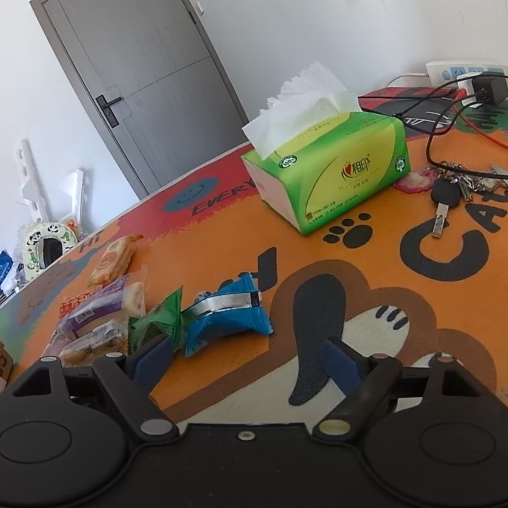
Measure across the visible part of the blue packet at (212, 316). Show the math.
Actual size: about 5.1 cm
Endpoints: (184, 324), (261, 303)
Apparent size = sqrt((261 - 184)^2 + (324 - 303)^2) = 80 px
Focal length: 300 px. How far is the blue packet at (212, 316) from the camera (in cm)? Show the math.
Depth = focal length * actual size / apparent size = 300 * 5.1 / 80 = 19.1 cm
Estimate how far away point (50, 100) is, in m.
1.323
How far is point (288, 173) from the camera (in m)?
0.212
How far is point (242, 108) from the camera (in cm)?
173.5
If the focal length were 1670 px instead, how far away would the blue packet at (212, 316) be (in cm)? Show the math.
Depth = focal length * actual size / apparent size = 1670 * 5.1 / 80 = 106.5 cm
